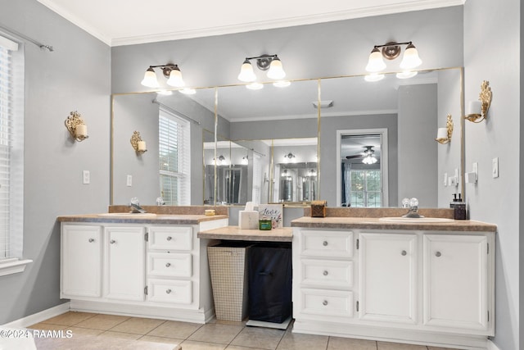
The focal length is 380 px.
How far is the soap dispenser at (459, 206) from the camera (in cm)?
275.4
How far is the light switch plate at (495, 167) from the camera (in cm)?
226.0
